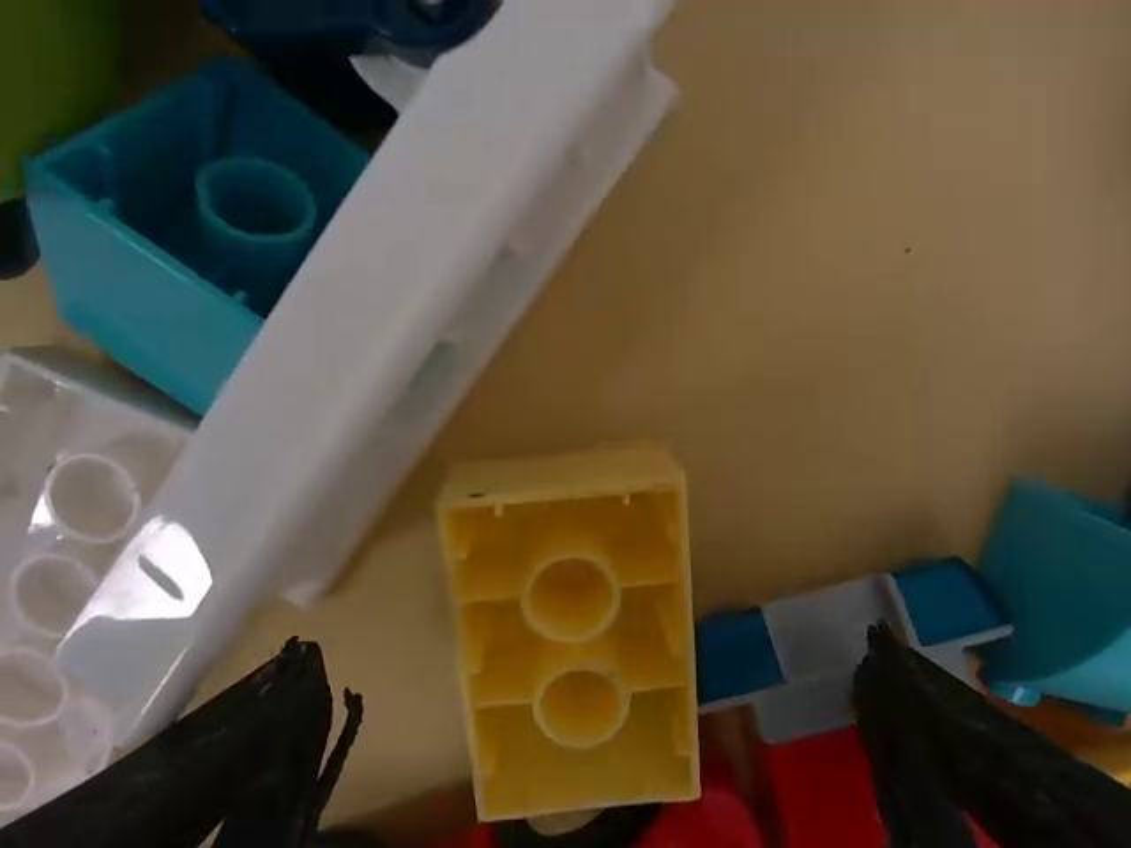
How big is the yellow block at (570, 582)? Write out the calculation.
Physical span ≈ 5.0 cm
Opposite edges: (556, 455), (595, 807)
Span in pixels = √((595 − 556)² + (807 − 455)²) = 354 px
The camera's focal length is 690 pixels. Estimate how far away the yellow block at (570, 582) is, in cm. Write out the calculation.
Depth = focal length × physical span ÷ span in pixels = 690 × 5.0 ÷ 354 = 9.7 cm
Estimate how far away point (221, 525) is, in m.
0.076
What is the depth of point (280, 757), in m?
0.081
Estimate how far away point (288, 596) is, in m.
0.112
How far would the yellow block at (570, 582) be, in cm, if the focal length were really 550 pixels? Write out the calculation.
Depth = focal length × physical span ÷ span in pixels = 550 × 5.0 ÷ 354 = 7.8 cm
